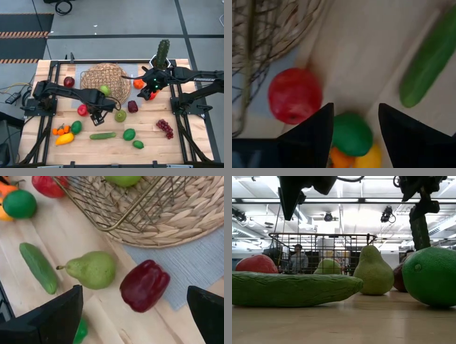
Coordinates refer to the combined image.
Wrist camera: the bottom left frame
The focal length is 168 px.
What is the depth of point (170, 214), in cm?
30.0
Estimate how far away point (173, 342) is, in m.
0.289
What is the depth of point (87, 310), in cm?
36.5
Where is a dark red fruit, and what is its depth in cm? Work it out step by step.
Location: (145, 285)
Endpoints: (127, 303), (161, 269)
Apparent size = √((161 − 127)² + (303 − 269)²) = 48 px
Real size ≈ 7.7 cm
Depth = focal length × real size / apparent size = 168 × 7.7 / 48 = 27.0 cm
